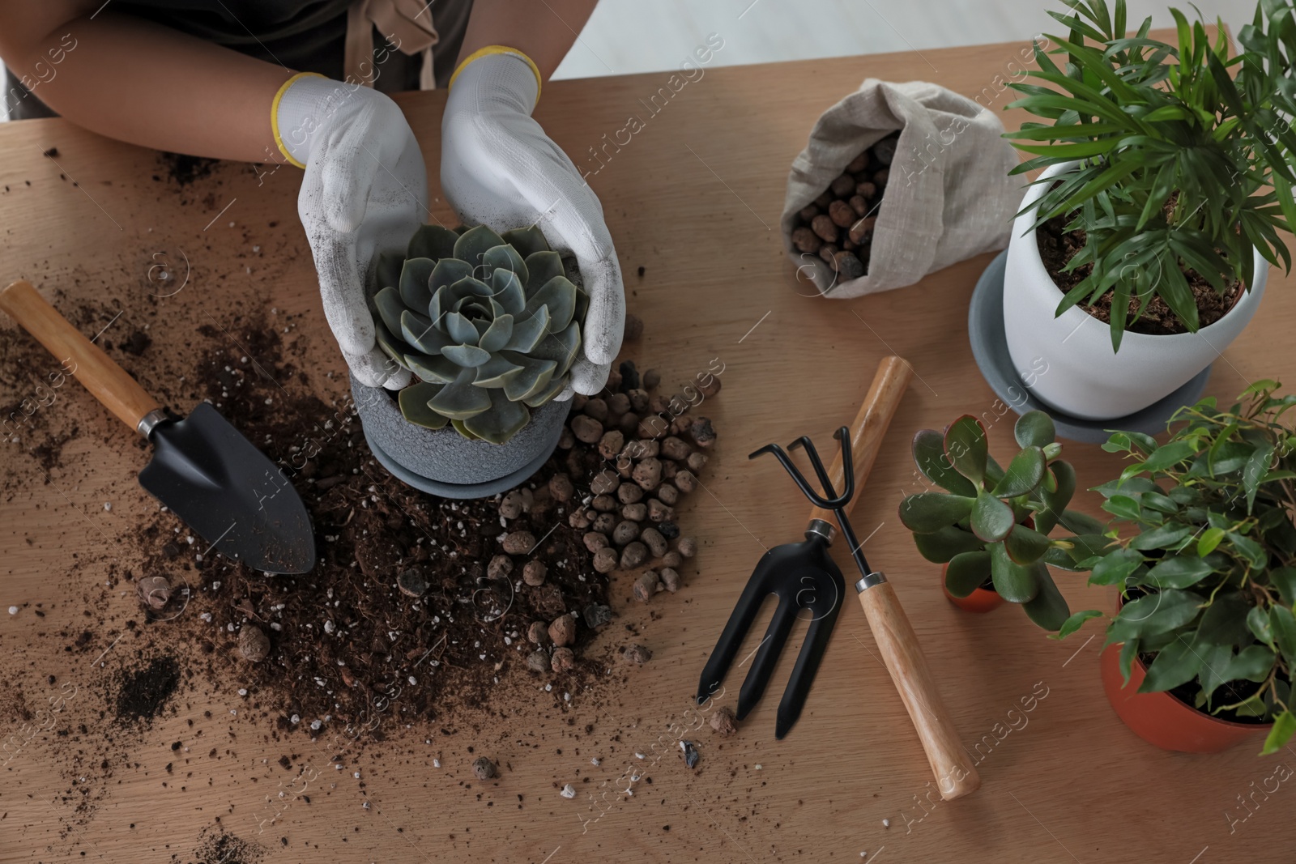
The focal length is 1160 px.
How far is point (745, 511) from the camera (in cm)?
76.3
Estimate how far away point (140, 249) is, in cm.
79.6
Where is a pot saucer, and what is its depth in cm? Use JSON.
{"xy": [1023, 395], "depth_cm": 76.0}
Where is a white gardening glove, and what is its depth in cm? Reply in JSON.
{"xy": [529, 190], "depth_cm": 68.6}
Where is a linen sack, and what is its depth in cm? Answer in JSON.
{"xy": [920, 181], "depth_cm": 77.9}
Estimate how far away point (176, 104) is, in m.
0.748
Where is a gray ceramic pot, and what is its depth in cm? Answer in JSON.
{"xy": [453, 449], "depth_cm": 67.3}
